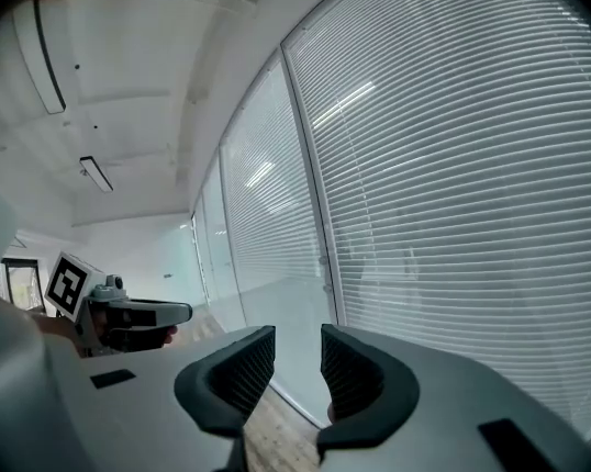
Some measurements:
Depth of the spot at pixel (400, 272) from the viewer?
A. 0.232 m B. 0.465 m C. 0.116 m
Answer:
B. 0.465 m
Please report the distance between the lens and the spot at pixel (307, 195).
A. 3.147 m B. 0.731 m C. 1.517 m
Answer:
B. 0.731 m
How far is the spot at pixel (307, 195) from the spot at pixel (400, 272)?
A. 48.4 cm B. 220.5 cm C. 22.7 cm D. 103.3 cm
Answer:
A. 48.4 cm
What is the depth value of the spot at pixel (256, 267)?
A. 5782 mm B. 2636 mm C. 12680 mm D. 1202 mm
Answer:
D. 1202 mm
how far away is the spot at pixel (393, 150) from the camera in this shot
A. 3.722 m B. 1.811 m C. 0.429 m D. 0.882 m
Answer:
C. 0.429 m
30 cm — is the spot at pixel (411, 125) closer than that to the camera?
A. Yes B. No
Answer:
B. No
